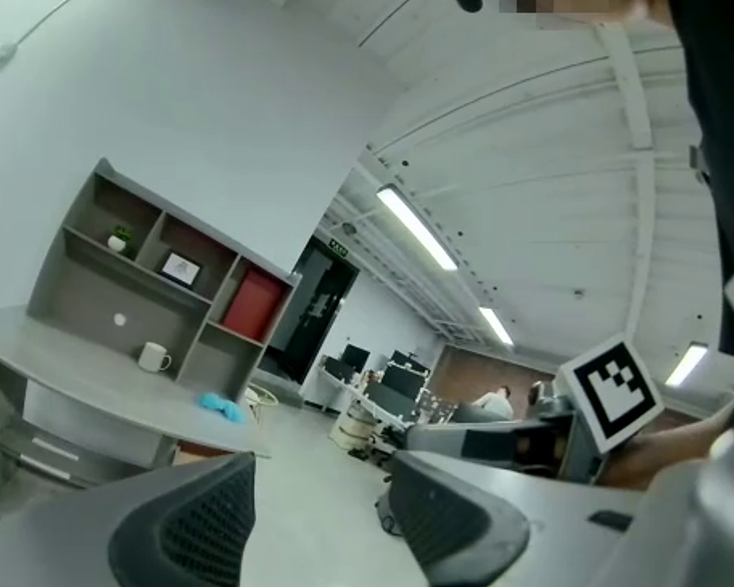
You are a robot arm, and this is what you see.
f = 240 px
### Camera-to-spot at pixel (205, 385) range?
85 cm.

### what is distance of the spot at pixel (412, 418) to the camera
238 cm.

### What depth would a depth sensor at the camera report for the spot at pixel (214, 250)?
89 cm.

